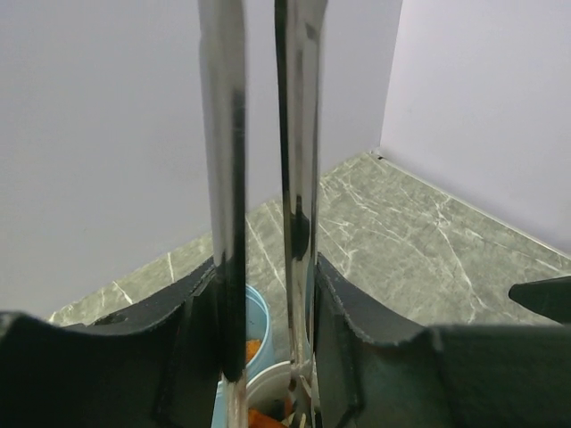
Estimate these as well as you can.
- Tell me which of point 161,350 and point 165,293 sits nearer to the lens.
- Point 161,350
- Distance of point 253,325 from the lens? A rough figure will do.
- 0.36 m
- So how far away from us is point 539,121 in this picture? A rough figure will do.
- 0.53 m
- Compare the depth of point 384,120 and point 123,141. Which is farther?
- Point 384,120
